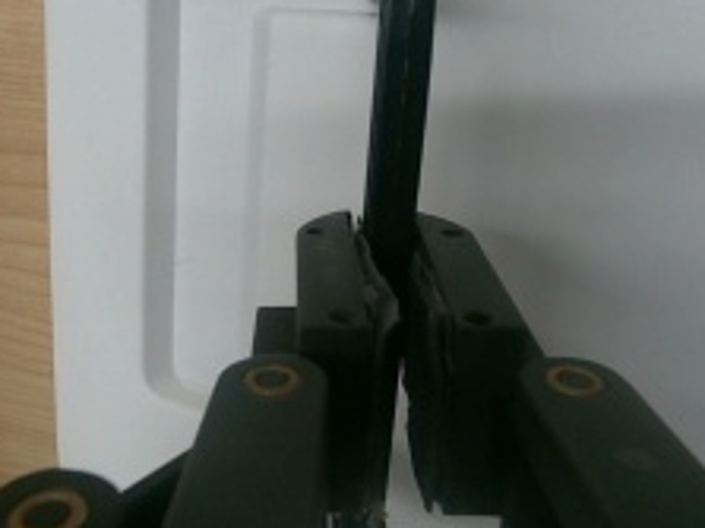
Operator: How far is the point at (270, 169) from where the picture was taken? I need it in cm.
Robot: Around 15.0 cm
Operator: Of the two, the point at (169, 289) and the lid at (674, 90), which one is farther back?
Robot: The point at (169, 289)
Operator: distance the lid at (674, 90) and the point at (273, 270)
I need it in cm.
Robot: Around 8.8 cm
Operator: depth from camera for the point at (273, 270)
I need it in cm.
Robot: Around 15.6 cm
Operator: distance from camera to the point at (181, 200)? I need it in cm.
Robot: Around 16.2 cm
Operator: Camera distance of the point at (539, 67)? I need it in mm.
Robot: Around 125 mm
